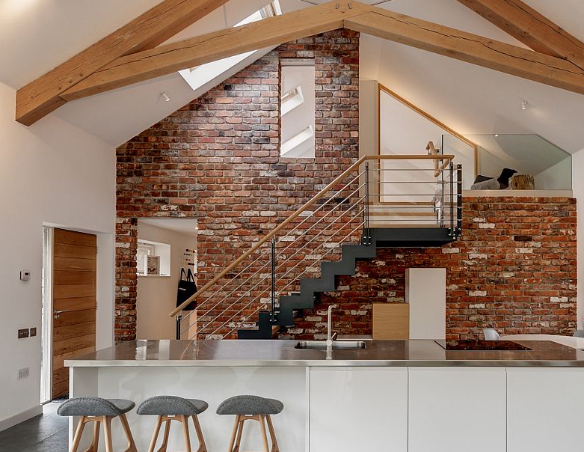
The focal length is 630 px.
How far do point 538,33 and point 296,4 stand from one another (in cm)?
320

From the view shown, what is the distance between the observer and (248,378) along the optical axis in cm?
415

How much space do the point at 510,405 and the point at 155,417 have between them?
2.26m

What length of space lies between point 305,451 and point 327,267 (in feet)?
11.1

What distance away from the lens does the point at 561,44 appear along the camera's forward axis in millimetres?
5542

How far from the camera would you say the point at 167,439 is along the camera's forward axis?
396cm

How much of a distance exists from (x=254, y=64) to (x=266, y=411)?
595cm

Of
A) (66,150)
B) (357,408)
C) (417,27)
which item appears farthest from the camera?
(66,150)

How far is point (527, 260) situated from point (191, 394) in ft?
18.0

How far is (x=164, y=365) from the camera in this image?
3.98m

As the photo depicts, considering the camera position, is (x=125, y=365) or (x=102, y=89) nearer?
(x=125, y=365)

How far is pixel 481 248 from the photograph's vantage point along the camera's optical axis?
8.24m

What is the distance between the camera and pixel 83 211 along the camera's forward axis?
7594 mm

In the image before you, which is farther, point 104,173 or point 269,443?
point 104,173

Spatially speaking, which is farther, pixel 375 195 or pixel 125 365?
pixel 375 195

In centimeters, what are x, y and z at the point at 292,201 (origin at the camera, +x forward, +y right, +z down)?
(855, 2, -33)

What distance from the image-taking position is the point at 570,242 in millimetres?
8090

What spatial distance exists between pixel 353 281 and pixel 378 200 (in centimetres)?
116

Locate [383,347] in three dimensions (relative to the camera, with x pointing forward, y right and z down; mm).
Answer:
(4400, 643, 845)

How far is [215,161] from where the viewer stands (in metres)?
8.66

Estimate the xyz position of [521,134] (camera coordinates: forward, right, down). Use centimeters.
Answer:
(806, 301, -120)

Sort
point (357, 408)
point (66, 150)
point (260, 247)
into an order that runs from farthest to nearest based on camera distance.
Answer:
point (260, 247), point (66, 150), point (357, 408)

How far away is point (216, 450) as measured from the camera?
421 centimetres
